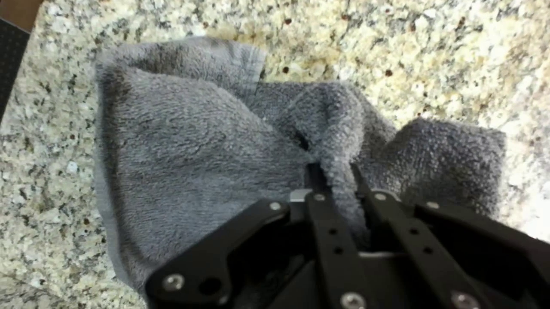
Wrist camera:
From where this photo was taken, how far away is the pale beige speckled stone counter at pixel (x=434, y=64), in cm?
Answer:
23.3 centimeters
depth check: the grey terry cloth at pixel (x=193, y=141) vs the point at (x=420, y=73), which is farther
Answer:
the point at (x=420, y=73)
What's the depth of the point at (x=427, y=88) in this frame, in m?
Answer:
0.237 meters
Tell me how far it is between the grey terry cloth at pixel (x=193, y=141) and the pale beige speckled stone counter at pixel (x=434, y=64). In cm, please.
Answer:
18.2 centimeters
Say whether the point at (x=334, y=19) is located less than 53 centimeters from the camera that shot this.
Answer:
yes
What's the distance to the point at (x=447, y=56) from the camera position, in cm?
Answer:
23.1 centimeters
